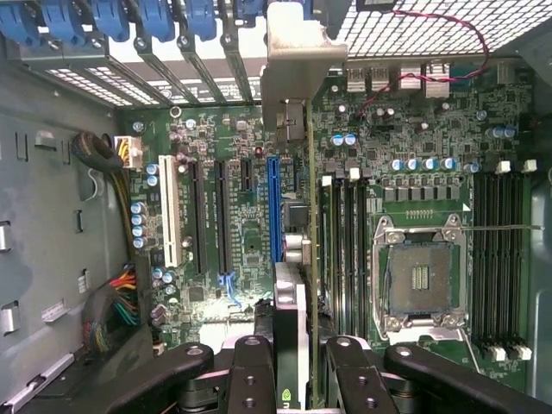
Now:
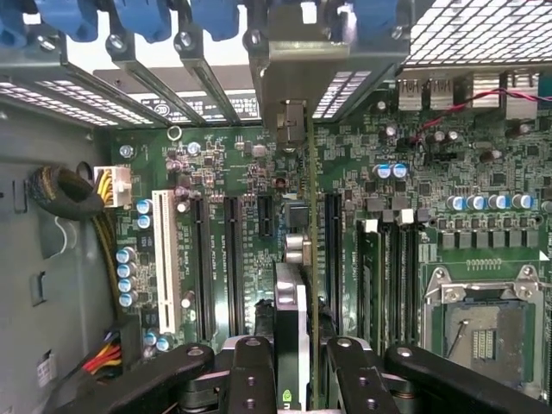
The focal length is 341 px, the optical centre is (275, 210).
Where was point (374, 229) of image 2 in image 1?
[329, 183]
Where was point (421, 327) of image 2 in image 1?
[370, 264]
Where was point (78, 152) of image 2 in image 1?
[102, 125]
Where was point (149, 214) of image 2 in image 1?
[156, 175]
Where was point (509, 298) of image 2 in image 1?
[438, 241]
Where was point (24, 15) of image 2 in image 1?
[83, 25]
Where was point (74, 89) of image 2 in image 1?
[108, 74]
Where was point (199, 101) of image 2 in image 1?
[195, 87]
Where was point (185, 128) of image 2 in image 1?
[183, 108]
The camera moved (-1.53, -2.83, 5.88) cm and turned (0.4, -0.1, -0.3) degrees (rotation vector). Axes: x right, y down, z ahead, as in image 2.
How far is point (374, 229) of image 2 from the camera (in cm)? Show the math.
In image 1: (329, 183)
Lens distortion: small
Corrected for the turn = (329, 183) rotated by (-0.4, 0.1, 0.3) degrees = (330, 186)
Parallax in x = 330 - 374 = -44 px
Pixels from centre = 330 - 275 = 55 px
Depth = (focal length * move right - pixels from centre * move ahead) / parallax = (341 * (-1.53) - 55 * 5.88) / (-44) = (-521.73 - 323.4) / (-44) = -845.13 / (-44) = 19.2 cm
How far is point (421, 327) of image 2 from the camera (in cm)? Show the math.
In image 1: (370, 264)
Lens distortion: small
Corrected for the turn = (370, 264) rotated by (-0.4, 0.1, 0.3) degrees = (370, 267)
Parallax in y = 267 - 327 = -60 px
Pixels from centre = 267 - 210 = 57 px
Depth = (focal length * move down - pixels from centre * move ahead) / parallax = (341 * (-2.83) - 57 * 5.88) / (-60) = (-965.03 - 335.16) / (-60) = -1300.19 / (-60) = 21.7 cm
